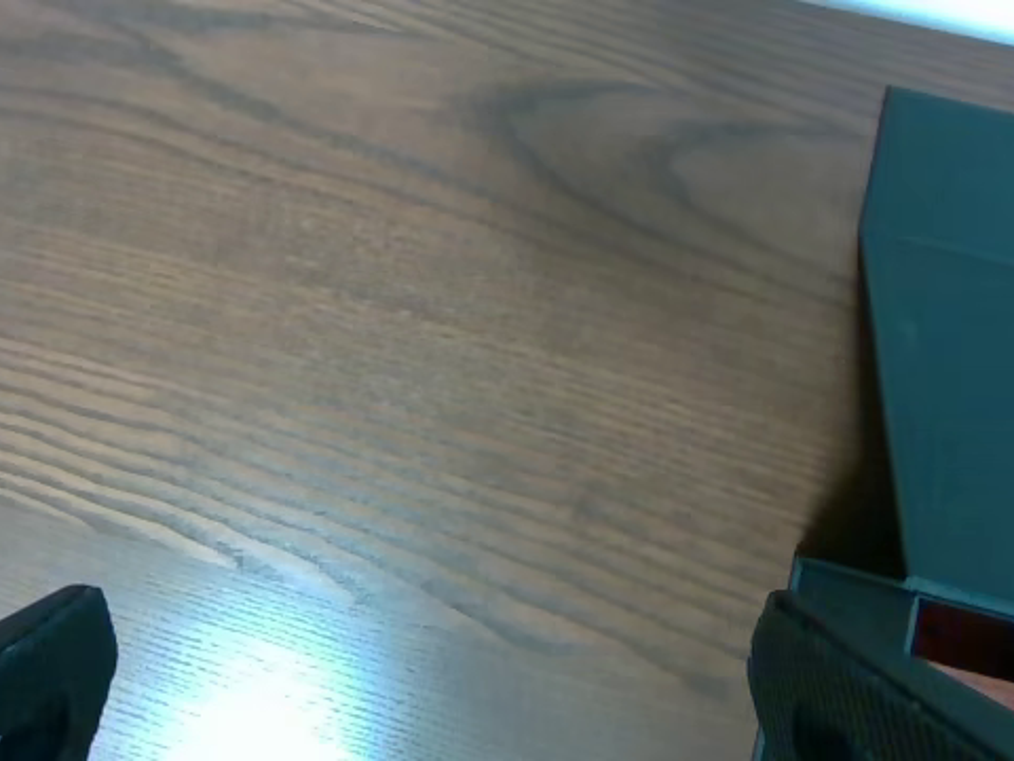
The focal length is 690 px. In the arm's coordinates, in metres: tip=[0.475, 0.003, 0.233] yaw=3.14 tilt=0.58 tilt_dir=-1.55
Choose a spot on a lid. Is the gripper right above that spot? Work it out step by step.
Lid: at (981, 193)
Going straight down, the gripper lands at: (430, 514)
Gap right in the picture ≈ 0.275 m
Gap up in the picture ≈ 0.162 m
Picture right, in the arm's axes = (cos(yaw), sin(yaw)) = (cos(3.14), sin(3.14)) = (-1.000, 0.002)
Picture up, in the arm's axes = (-sin(yaw), cos(yaw)) = (-0.002, -1.000)
Move = gap right × picture right + gap up × picture up = 0.275 × (-1.000, 0.002) + 0.162 × (-0.002, -1.000) = (-0.275, -0.161) m
New position = tip + move = (0.475, 0.003) + (-0.275, -0.161) = (0.200, -0.158) m
Distance to move = √((-0.275)² + (-0.161)²) = 0.319 m
Lined up (within 0.02 m)? 0.319 ≥ 0.02, so no
